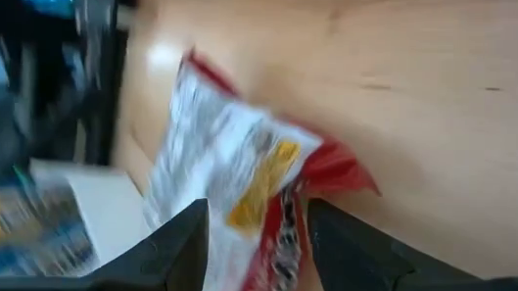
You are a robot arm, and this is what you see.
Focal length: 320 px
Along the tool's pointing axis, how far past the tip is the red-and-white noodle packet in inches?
Around 0.7in forward.
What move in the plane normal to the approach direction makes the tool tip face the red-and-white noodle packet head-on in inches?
The offset is 0.3in to the left and 0.5in up.
